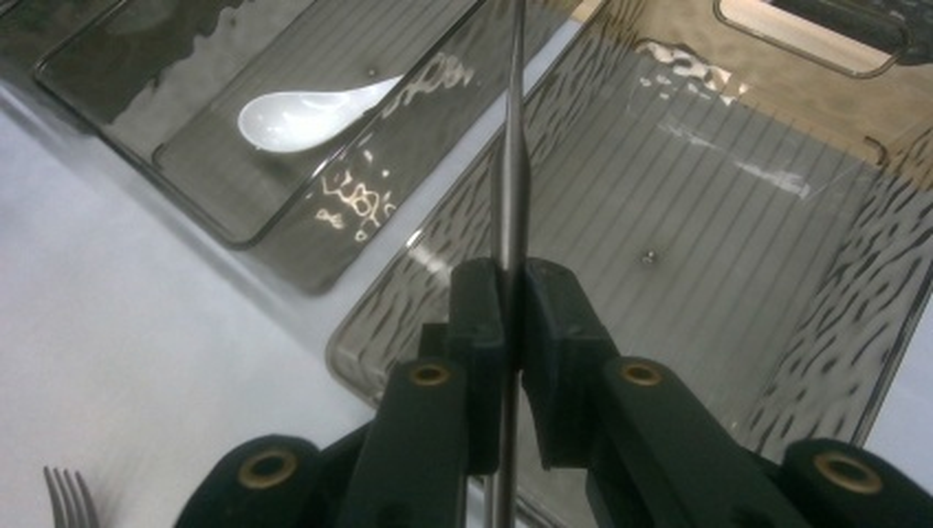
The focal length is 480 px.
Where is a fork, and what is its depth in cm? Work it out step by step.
Pixel: (73, 504)
Endpoints: (52, 501), (88, 493)
Size in pixels = √((88 − 52)² + (501 − 493)²) = 37 px
Physical size ≈ 1.8 cm
Depth = focal length × physical size ÷ size in pixels = 480 × 1.8 ÷ 37 = 23.4 cm
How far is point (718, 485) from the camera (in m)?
0.05
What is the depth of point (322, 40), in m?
0.31
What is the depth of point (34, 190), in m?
0.29
